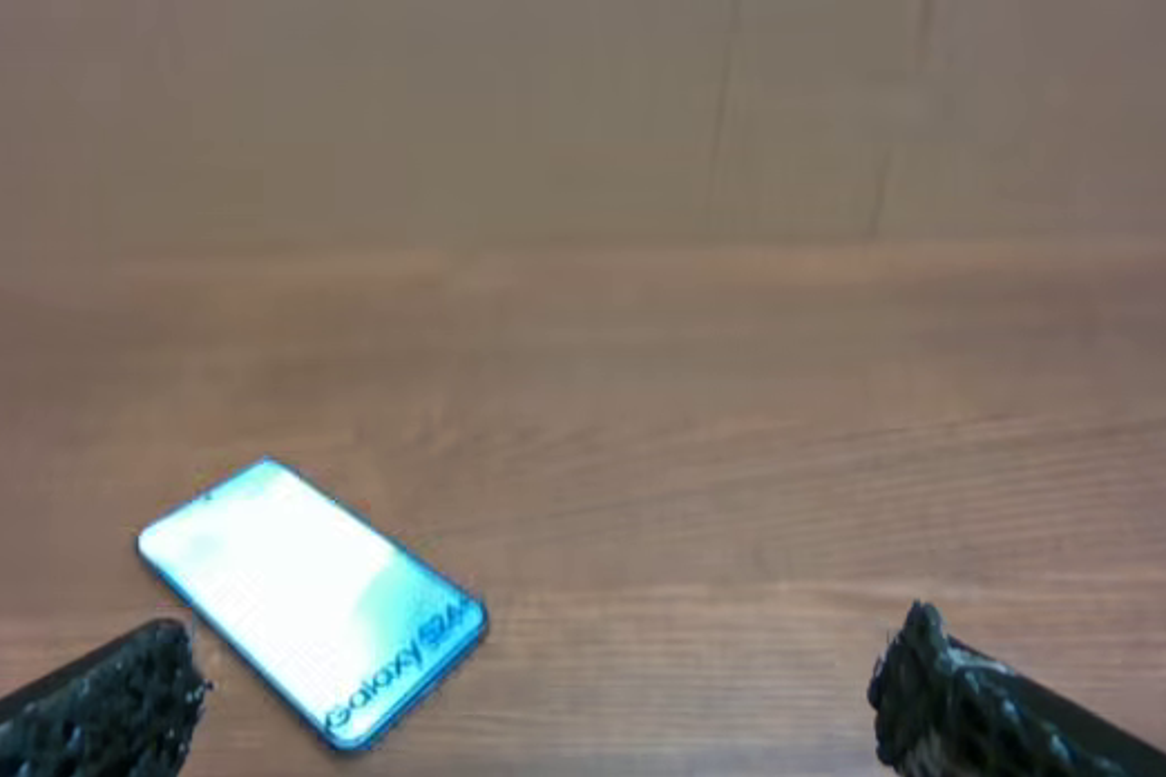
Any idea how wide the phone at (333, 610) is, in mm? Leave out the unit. 74
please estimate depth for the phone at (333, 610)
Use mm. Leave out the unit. 290
